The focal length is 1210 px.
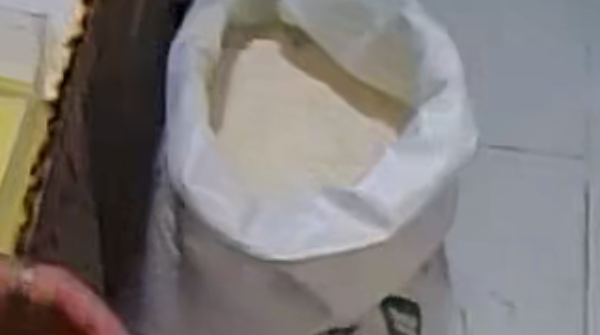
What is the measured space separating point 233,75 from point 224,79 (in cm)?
1.0

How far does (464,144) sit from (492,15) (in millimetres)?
830

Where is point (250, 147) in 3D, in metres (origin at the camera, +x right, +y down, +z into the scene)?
(-0.049, -0.019, 1.210)

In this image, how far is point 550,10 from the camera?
5.902 feet

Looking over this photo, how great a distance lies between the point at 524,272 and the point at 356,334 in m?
0.422

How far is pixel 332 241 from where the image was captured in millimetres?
955

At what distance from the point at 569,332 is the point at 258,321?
0.550 m

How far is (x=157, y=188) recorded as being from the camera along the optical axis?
1103mm

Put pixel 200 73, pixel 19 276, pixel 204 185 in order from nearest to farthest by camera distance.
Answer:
pixel 19 276 → pixel 204 185 → pixel 200 73

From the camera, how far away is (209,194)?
0.954 m

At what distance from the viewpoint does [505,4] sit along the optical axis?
179.3 cm

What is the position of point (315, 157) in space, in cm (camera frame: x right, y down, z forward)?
(1.5, -1.0, 119.9)

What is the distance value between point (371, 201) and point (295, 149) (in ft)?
0.822

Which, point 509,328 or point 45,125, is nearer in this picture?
point 45,125

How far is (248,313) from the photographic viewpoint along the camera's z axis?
43.96 inches

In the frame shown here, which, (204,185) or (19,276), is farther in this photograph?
(204,185)

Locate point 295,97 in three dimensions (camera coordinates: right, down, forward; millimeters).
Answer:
(-5, -70, 1226)

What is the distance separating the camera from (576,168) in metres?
1.679

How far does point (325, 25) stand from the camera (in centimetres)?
118.3

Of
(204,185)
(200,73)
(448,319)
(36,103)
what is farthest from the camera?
(448,319)

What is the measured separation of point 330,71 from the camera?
1225 millimetres

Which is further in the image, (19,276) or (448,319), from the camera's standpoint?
(448,319)

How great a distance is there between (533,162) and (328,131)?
0.549 metres
